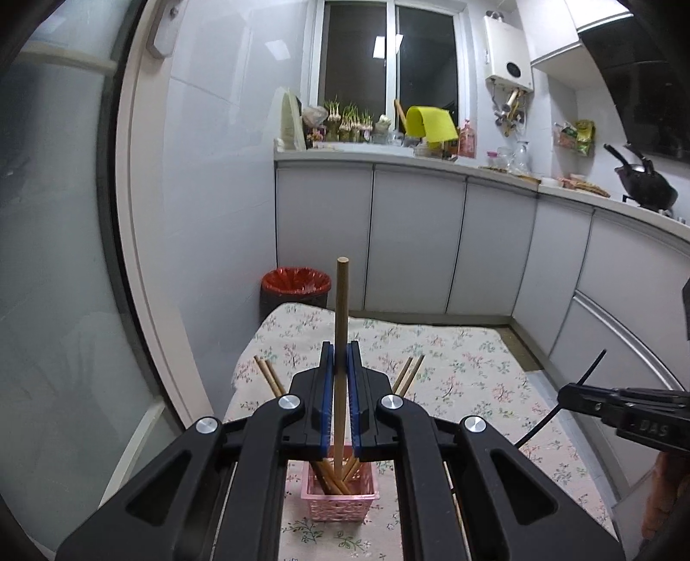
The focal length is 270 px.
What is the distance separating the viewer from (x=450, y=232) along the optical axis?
1048 mm

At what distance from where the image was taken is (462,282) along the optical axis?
1.133 m

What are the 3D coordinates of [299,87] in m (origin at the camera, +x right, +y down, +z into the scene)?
(-0.251, -1.227, 1.304)

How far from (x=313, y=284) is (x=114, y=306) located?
0.844m

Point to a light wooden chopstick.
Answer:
(342,328)

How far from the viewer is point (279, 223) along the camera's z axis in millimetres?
1078

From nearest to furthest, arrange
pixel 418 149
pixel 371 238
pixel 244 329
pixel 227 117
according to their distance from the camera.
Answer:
pixel 227 117, pixel 244 329, pixel 371 238, pixel 418 149

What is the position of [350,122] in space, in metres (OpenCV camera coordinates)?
(0.065, -0.979, 1.383)

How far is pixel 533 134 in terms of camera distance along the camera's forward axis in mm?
1154

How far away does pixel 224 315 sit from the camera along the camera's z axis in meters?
0.669

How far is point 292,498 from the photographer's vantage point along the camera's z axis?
0.259 meters

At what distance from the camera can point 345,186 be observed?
100.4cm

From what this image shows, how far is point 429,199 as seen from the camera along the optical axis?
100.1cm

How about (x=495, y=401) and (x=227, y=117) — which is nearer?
(x=495, y=401)

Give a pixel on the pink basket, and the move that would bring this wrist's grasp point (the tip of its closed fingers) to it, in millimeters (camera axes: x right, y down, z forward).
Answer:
[341,503], offset (2, 186, 72)

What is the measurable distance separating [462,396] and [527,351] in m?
0.901

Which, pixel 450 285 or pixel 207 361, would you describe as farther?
pixel 450 285

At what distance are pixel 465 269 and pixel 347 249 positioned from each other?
54.3 cm

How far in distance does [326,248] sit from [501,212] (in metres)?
0.802
